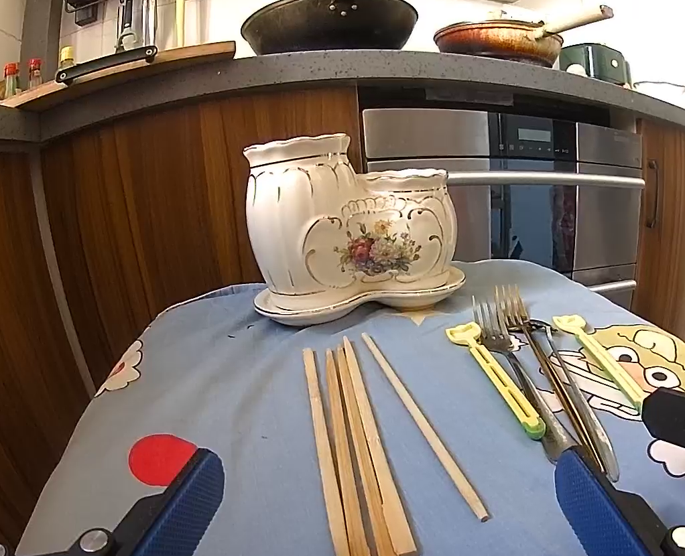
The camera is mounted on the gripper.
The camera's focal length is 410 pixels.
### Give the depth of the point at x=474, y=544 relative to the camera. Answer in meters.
approx. 0.120m

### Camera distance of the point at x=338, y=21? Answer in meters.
approx. 0.647m

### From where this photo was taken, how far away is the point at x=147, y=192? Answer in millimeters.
approx. 518mm

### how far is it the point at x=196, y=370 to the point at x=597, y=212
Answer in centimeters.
approx. 74.6cm

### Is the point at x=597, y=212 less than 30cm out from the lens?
no

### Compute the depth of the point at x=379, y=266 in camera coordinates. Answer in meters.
approx. 0.334m

